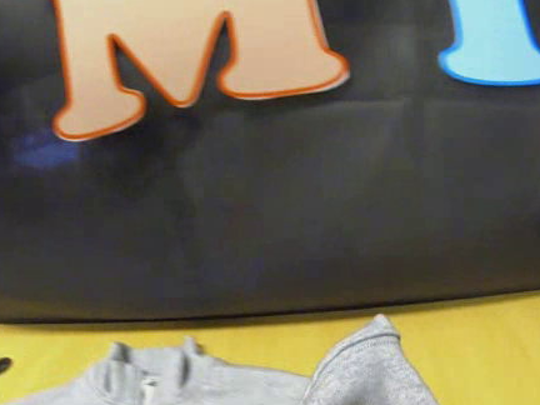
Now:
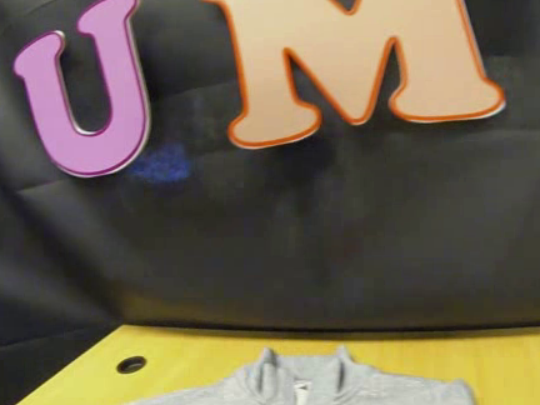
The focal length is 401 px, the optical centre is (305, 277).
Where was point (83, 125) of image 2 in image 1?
out of view
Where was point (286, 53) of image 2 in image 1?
[111, 38]
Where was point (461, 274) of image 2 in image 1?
[306, 256]
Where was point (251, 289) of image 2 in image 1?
[99, 284]
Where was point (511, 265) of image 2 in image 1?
[361, 244]
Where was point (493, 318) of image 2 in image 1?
[347, 299]
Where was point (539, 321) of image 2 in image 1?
[400, 300]
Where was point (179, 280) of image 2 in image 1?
[32, 280]
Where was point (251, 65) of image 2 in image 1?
[76, 55]
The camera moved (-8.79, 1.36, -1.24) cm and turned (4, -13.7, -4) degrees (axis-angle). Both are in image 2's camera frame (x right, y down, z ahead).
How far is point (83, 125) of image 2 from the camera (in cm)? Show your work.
Same point in image 1: out of view, so can't triangulate
Depth by eye ~ 50.0 cm
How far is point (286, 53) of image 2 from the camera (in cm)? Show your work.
Same point in image 1: (111, 38)
Lens distortion: too large to triangulate
Depth by eye ~ 43.4 cm
